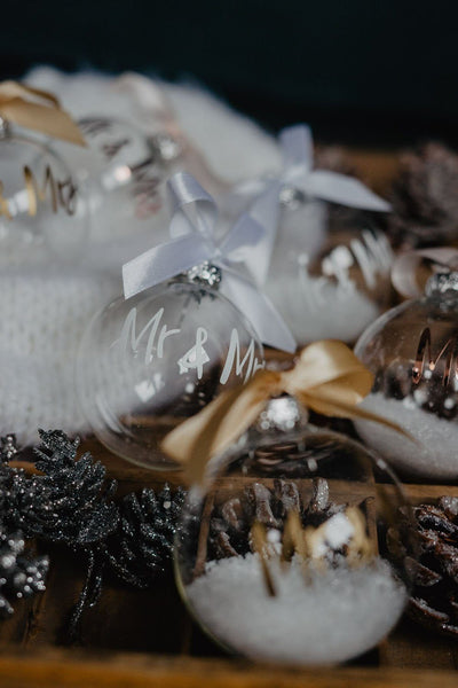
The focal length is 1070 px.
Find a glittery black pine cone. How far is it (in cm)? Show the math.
Pixel: (68, 495)
Edge pixels: (49, 431), (83, 546)
Size in the image = √((83 - 49)² + (546 - 431)²) = 120 px
Real size ≈ 4.3 cm
Distance = focal length × real size / size in the image = 1070 × 4.3 / 120 = 38.3 cm
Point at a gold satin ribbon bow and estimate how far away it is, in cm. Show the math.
Pixel: (244, 404)
Edge pixels: (162, 447), (365, 367)
Size in the image = √((365 - 162)² + (447 - 367)²) = 218 px
Real size ≈ 7.7 cm
Distance = focal length × real size / size in the image = 1070 × 7.7 / 218 = 37.8 cm
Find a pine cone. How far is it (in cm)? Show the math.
Pixel: (265, 514)
Edge pixels: (210, 533), (328, 492)
Size in the image = √((328 - 210)² + (533 - 492)²) = 125 px
Real size ≈ 4.2 cm
Distance = focal length × real size / size in the image = 1070 × 4.2 / 125 = 36.0 cm
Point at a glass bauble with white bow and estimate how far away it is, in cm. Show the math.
Pixel: (175, 331)
Edge pixels: (113, 451), (244, 217)
Size in the image = √((244 - 113)² + (451 - 217)²) = 268 px
Real size ≈ 10.3 cm
Distance = focal length × real size / size in the image = 1070 × 10.3 / 268 = 41.1 cm
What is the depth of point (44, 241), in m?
0.492
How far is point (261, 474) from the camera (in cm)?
36.2
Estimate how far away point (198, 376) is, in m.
0.401
